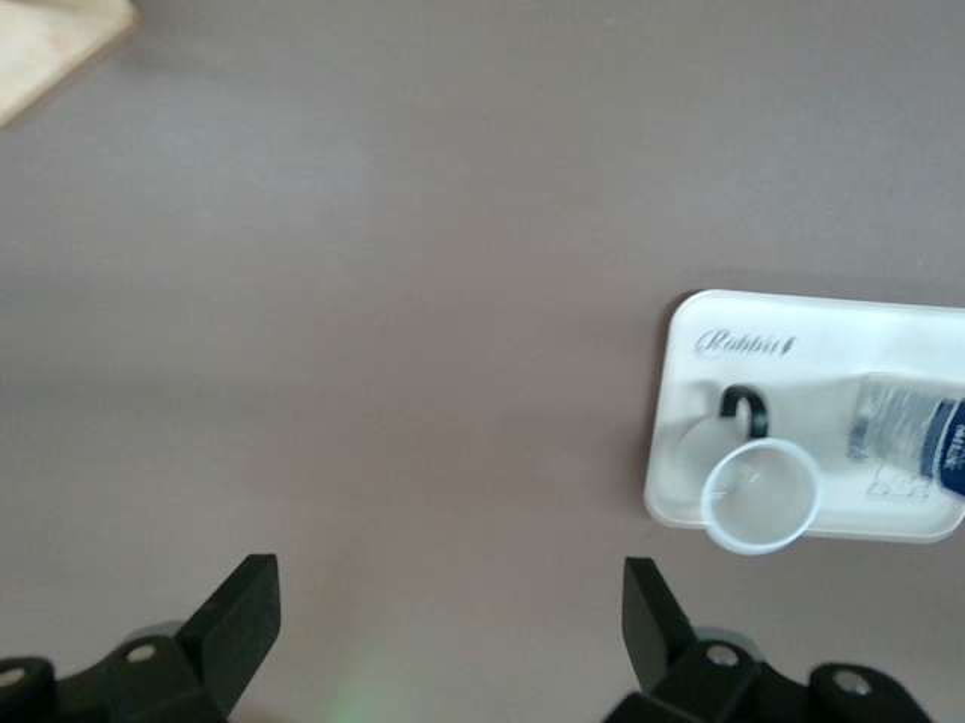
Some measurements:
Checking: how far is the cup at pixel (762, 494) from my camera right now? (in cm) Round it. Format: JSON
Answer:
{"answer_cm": 53}
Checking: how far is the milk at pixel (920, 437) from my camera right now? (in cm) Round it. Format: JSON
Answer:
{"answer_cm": 45}
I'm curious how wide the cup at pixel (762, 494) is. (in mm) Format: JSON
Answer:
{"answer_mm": 120}
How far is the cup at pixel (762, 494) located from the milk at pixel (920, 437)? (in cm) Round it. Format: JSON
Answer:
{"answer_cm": 13}
